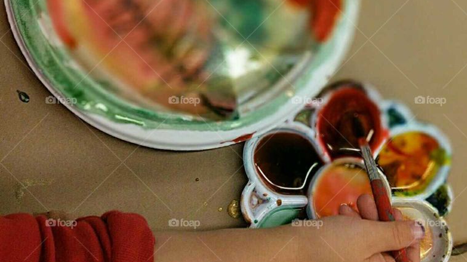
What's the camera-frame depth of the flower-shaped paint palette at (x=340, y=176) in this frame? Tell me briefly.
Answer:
Around 40.8 centimetres.
